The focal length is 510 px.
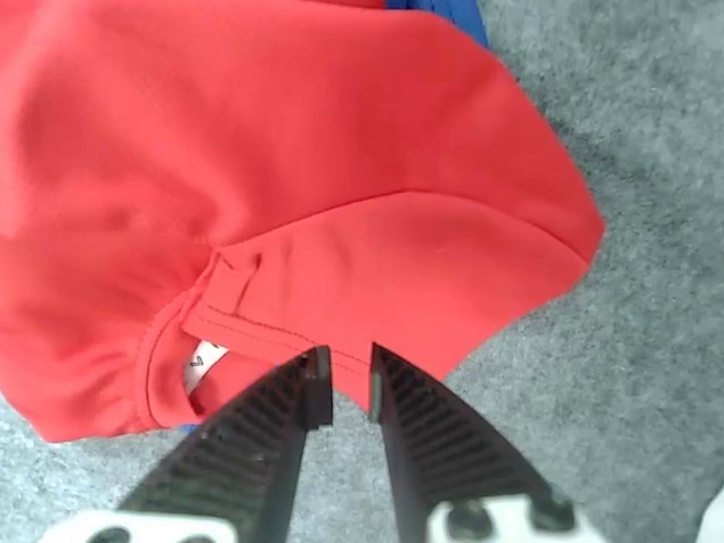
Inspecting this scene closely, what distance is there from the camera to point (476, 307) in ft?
0.61

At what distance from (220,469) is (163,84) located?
7.1 cm

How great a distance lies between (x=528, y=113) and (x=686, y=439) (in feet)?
0.52

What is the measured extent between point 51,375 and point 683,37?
0.23 m

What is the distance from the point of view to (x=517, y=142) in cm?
16.0

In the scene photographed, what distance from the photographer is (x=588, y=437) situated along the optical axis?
8.43 inches

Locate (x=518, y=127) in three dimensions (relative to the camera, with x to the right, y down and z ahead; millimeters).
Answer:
(48, -44, 157)

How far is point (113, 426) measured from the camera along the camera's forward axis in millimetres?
171

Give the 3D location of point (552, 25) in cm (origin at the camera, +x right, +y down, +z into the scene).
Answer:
(6.2, -8.0, 17.0)

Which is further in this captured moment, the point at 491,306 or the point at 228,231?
the point at 491,306

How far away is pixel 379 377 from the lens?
11.9cm

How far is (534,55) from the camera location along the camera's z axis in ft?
0.56

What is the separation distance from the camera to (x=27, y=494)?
0.22 m

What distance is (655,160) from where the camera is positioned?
182 millimetres

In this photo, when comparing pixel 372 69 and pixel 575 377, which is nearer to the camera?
pixel 372 69

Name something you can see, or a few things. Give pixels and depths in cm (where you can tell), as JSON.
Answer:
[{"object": "red shirt", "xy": [282, 147], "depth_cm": 11.7}, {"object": "blue shirt", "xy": [438, 10]}]

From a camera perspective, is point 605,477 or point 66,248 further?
point 605,477

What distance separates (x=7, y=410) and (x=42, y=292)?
4.60 inches
